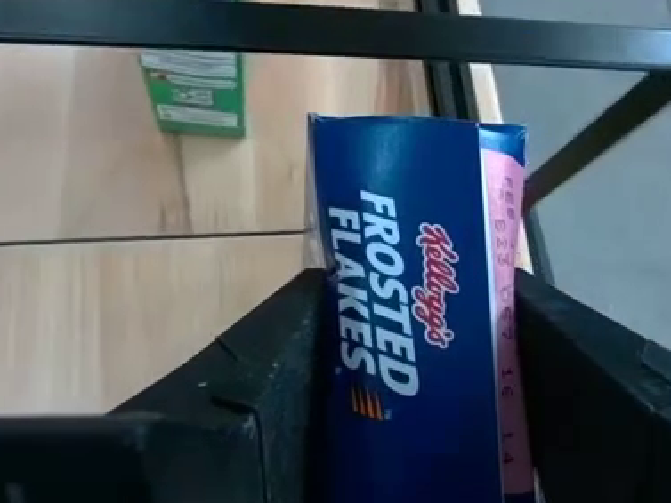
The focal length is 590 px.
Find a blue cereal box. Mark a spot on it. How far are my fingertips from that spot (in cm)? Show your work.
Where the fingertips would meet: pixel (423, 301), depth: about 10.9 cm
Blue cereal box: pixel (419, 176), depth: about 9.5 cm
Ahead = object depth - fingertip depth = 9.5 - 10.9 = -1.4 cm
Right of the fingertips: about -0.2 cm
Down from the fingertips: about -2.3 cm
Distance = sqrt(ahead^2 + right^2 + down^2) = sqrt((-1.4)^2 + (-0.2)^2 + (-2.3)^2) = 2.7 cm
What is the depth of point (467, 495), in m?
0.08
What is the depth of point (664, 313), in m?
1.30
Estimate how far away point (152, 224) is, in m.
0.27
